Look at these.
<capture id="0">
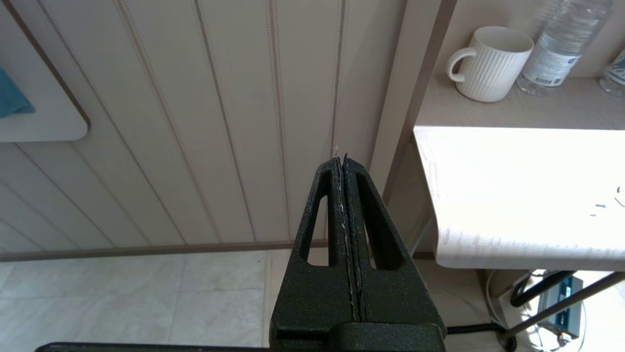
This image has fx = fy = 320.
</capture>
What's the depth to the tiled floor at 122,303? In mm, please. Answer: 1080
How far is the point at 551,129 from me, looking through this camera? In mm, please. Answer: 498
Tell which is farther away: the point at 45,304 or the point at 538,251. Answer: point at 45,304
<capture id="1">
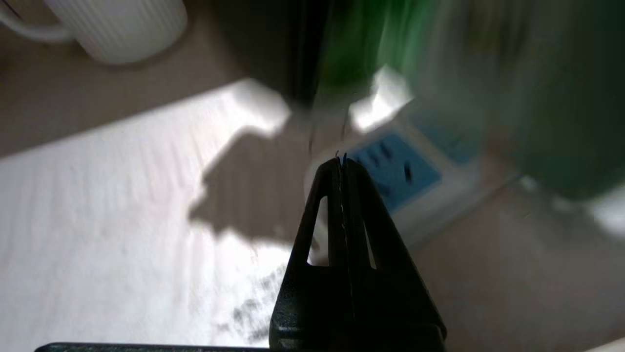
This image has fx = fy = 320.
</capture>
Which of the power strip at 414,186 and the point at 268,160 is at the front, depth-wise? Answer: power strip at 414,186
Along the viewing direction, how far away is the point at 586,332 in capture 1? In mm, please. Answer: 126
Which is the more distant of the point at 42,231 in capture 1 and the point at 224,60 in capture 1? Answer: point at 224,60 in capture 1
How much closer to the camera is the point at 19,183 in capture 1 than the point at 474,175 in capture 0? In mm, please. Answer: 225
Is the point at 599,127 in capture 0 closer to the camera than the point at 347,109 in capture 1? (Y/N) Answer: N.
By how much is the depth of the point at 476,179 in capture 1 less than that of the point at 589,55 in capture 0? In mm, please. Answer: 424
